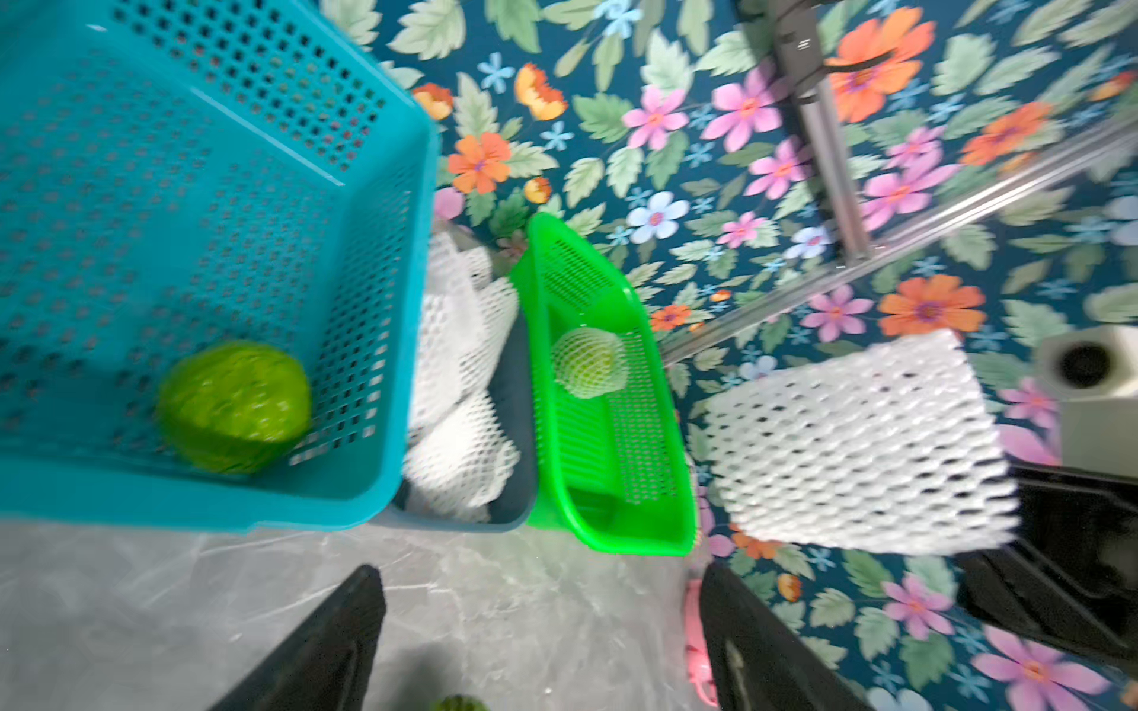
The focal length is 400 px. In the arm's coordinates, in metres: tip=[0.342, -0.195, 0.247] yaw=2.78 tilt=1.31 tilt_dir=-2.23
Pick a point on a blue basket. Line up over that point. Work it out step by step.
Blue basket: pixel (185, 495)
Spot straight below the gripper: (234, 659)
Error right in the picture ≈ -0.064 m
Error up in the picture ≈ 0.038 m
Picture right, in the arm's axes = (cos(yaw), sin(yaw)) = (cos(2.78), sin(2.78)) = (-0.935, 0.354)
Picture up, in the arm's axes = (-sin(yaw), cos(yaw)) = (-0.354, -0.935)
Move = error right × picture right + error up × picture up = -0.064 × (-0.935, 0.354) + 0.038 × (-0.354, -0.935) = (0.046, -0.058) m
New position = tip + move = (0.342, -0.195) + (0.046, -0.058) = (0.388, -0.253) m
Length of the move = √(0.046² + (-0.058)²) = 0.074 m
Lined up already (within 0.02 m)? 0.074 ≥ 0.02, so no
